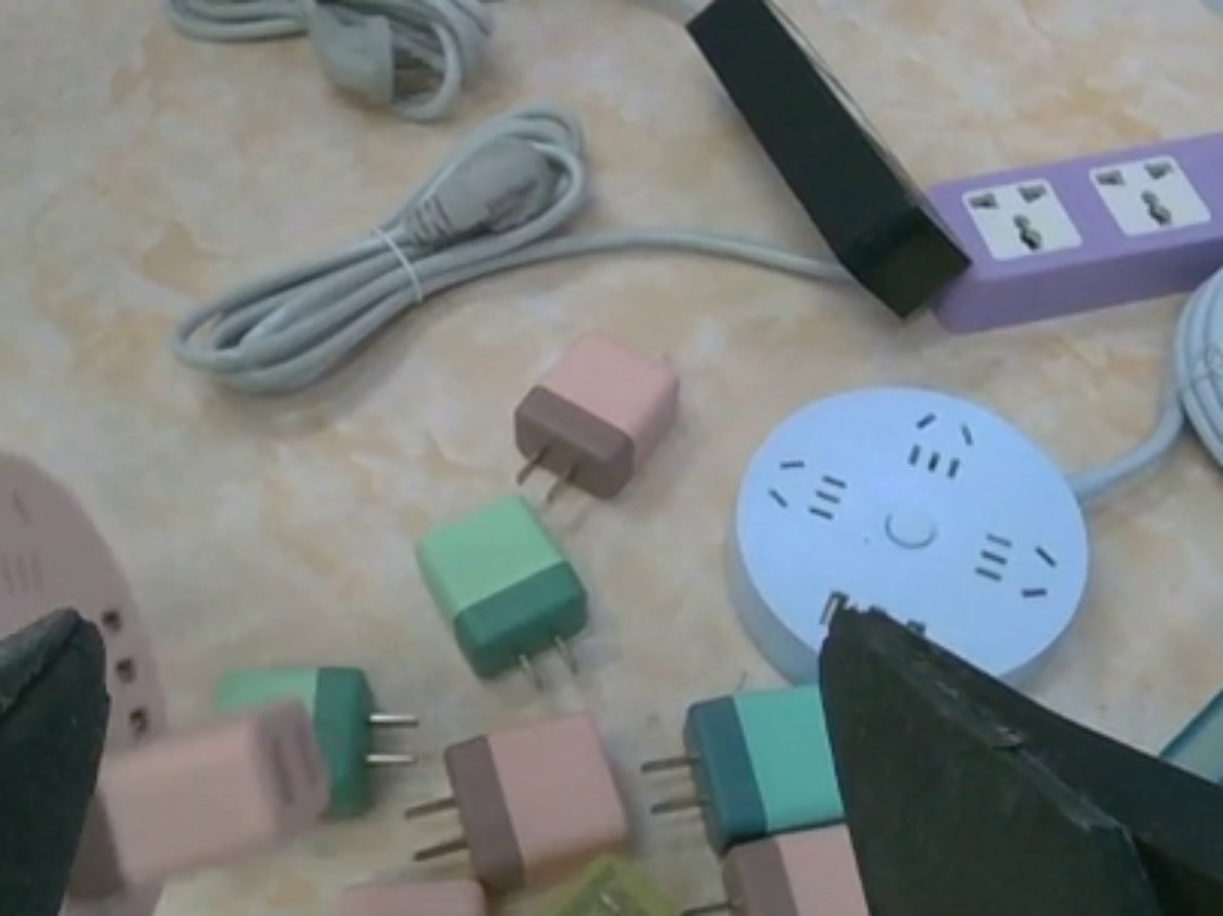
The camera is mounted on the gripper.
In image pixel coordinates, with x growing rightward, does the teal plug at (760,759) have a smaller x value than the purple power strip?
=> yes
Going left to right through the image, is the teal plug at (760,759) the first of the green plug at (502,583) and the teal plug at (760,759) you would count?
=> no
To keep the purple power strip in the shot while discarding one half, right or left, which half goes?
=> left
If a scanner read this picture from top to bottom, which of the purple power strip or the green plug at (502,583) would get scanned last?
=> the green plug
